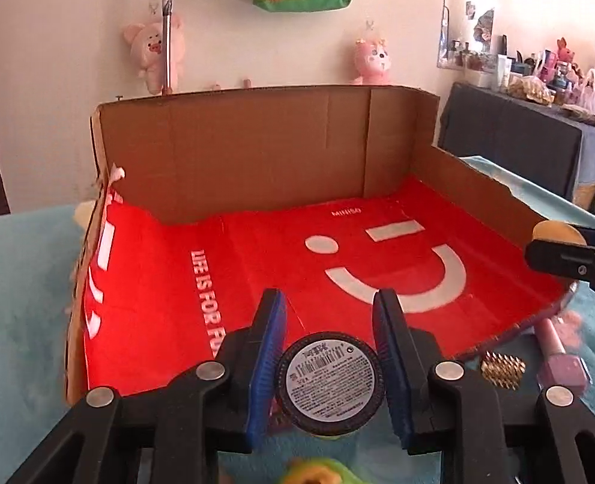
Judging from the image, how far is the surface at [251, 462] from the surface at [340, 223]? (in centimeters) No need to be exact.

27 cm.

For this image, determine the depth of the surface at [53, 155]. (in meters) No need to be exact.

1.09 m.

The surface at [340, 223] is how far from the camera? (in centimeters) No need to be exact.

39 cm.

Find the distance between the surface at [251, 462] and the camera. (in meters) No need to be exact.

0.18 m.

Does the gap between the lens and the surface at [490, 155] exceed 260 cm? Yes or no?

No.

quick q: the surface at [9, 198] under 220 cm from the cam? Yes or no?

Yes.

